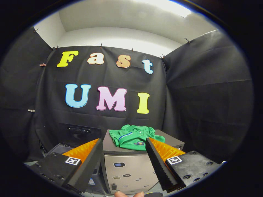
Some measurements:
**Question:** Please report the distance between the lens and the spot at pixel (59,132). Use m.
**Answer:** ~0.466 metres

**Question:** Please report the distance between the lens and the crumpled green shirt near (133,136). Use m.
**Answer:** ~0.353 metres

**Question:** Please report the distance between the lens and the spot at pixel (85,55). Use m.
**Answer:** ~0.993 metres

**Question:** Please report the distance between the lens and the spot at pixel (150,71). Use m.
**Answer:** ~1.206 metres

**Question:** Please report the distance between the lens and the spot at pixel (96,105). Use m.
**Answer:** ~0.934 metres

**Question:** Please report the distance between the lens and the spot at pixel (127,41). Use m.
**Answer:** ~1.239 metres

